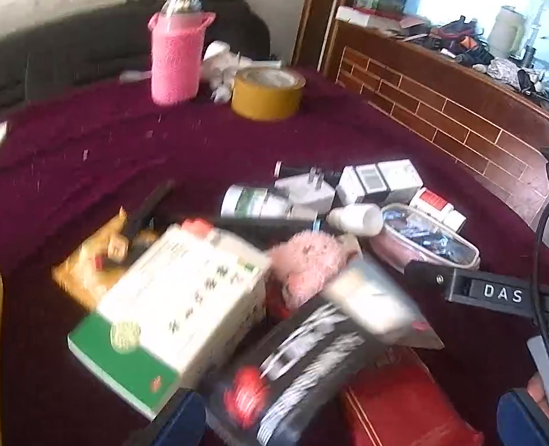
<question>Find the depth of the surface at column 227, row 43. (Unit: centimetres)</question>
<answer>143.0 cm</answer>
<question>Next, the distance between the surface at column 59, row 356 and the surface at column 198, row 412. (Unit: centimetres)</question>
<answer>16.9 cm</answer>
<question>So which is further, the surface at column 198, row 412 or the surface at column 59, row 356?</question>
<answer>the surface at column 59, row 356</answer>
<question>the surface at column 546, row 126 vs the surface at column 513, row 409, which is further away</question>
<answer>the surface at column 546, row 126</answer>
<question>i need the depth for the surface at column 60, row 273
(Unit: centimetres)</question>
<answer>24.4 cm</answer>
<question>What's the distance from my viewpoint to the surface at column 49, row 348 in centimetres?</question>
<answer>21.1 cm</answer>
<question>Quick check: how far is the surface at column 227, row 43 from the surface at column 513, row 409 in centimetres?</question>
<answer>161.7 cm</answer>
